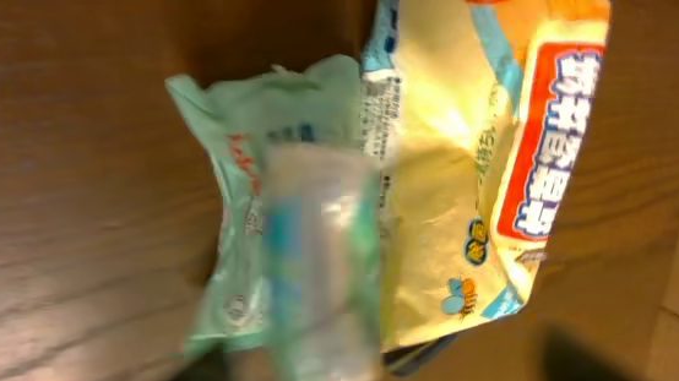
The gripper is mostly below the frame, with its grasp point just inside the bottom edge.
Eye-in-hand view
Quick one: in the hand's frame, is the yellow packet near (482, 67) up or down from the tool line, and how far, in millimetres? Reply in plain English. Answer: Move 61mm up.
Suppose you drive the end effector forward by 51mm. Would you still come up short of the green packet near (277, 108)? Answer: yes
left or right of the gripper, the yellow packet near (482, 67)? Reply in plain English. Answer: That's right.
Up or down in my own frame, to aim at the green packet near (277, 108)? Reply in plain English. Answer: Shift up.
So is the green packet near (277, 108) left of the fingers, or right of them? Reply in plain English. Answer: I'd say left.
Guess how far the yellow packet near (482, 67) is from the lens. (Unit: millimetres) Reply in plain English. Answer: It's 150mm away.
